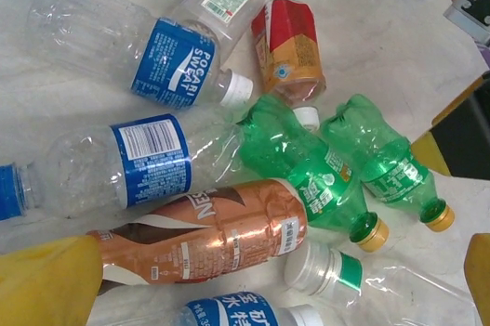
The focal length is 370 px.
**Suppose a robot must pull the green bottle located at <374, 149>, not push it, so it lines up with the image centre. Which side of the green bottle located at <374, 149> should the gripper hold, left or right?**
left

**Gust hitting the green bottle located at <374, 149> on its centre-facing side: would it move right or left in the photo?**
right

